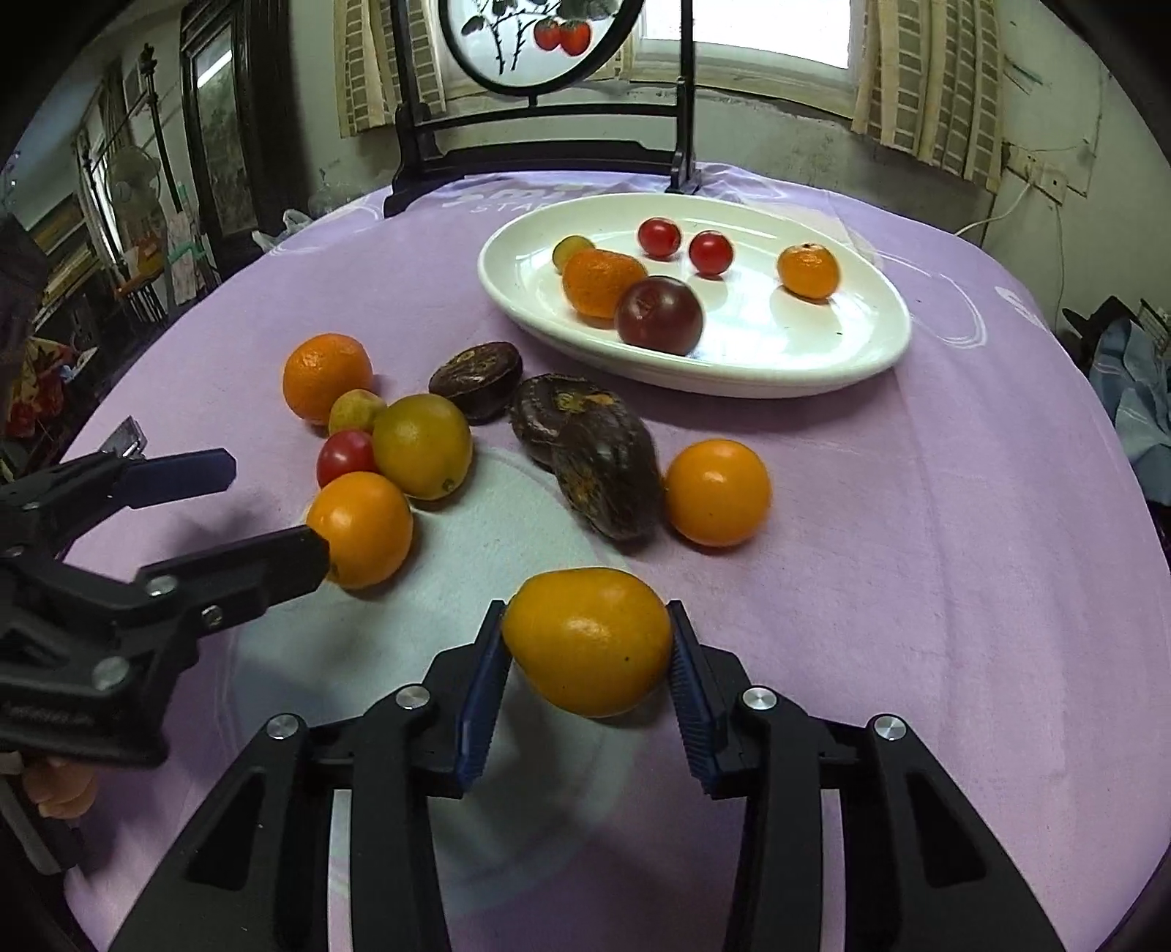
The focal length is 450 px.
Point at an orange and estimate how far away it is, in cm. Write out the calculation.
Pixel: (717, 484)
Endpoints: (717, 439), (717, 547)
Size in pixels = 547 - 439 = 108 px
Physical size ≈ 3.4 cm
Distance from the camera = focal length * physical size / size in pixels = 450 * 3.4 / 108 = 14.2 cm
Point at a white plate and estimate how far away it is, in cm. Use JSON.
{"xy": [766, 342], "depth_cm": 21.5}
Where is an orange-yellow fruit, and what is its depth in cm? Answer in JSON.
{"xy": [359, 513], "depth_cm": 12.6}
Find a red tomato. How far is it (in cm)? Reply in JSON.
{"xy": [348, 451], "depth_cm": 15.3}
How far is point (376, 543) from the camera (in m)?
0.13
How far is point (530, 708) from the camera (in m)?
0.12
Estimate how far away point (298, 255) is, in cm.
35.9
